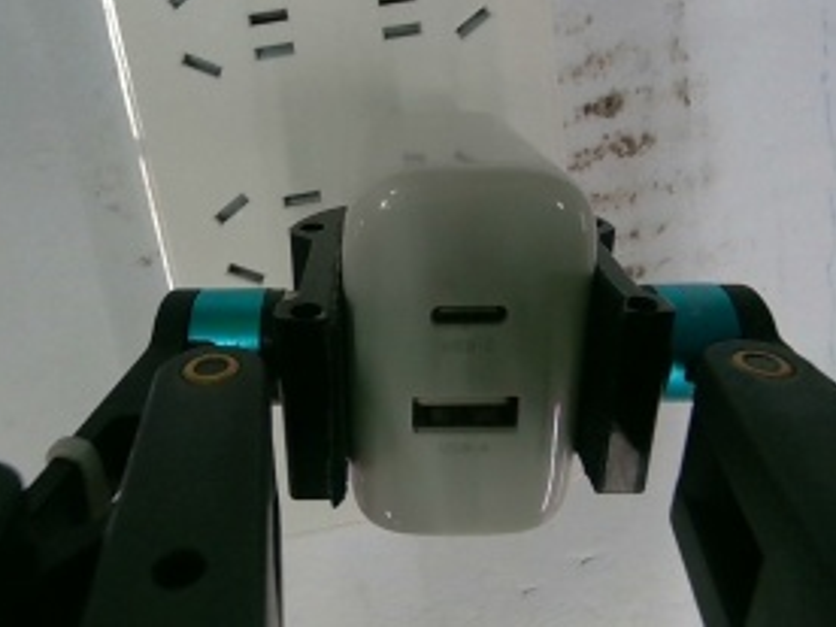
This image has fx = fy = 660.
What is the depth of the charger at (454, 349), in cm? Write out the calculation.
Physical size ≈ 3.2 cm
Endpoints: (352, 349), (580, 349)
Size in pixels = 580 - 352 = 228 px
Depth = focal length · physical size / size in pixels = 660 · 3.2 / 228 = 9.3 cm
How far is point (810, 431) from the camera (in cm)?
6.4
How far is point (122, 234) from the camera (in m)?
0.16
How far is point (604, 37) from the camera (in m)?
0.16
